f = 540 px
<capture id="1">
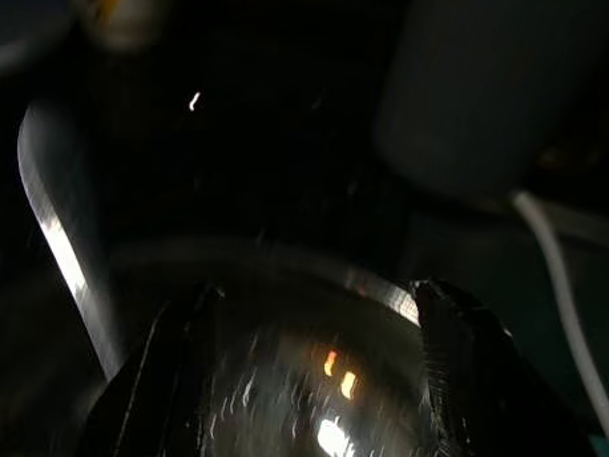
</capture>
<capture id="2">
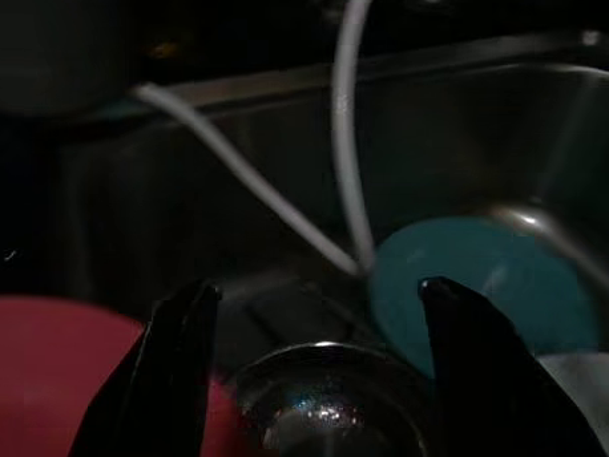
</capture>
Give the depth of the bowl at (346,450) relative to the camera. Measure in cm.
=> 37.9 cm
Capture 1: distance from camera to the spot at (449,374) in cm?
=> 8.8 cm
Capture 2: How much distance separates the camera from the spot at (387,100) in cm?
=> 44.5 cm
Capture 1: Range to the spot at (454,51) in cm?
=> 28.9 cm
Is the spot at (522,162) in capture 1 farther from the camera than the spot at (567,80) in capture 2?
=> nope
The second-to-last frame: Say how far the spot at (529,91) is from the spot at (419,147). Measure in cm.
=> 6.8 cm
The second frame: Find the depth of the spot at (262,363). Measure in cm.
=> 38.6 cm
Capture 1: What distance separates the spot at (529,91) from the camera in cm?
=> 29.2 cm
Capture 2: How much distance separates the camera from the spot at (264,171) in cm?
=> 43.6 cm
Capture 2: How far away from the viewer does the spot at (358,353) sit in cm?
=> 39.6 cm
